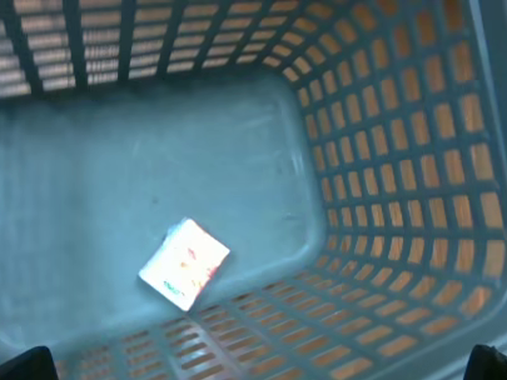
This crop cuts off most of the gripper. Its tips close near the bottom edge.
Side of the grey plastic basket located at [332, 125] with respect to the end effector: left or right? Right.
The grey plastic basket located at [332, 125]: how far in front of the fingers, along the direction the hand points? 13.5in.
